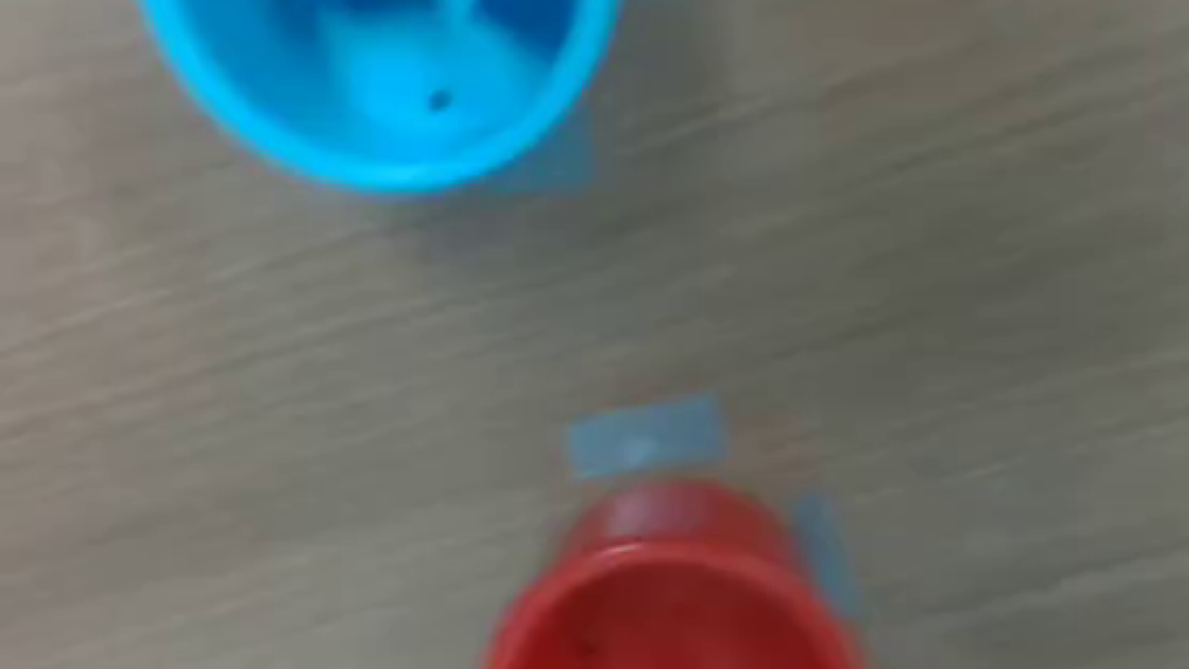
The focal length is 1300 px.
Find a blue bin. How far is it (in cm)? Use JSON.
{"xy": [411, 88], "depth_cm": 33.5}
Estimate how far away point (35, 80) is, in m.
0.345
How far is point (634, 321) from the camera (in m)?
0.359
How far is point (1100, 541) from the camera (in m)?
0.375
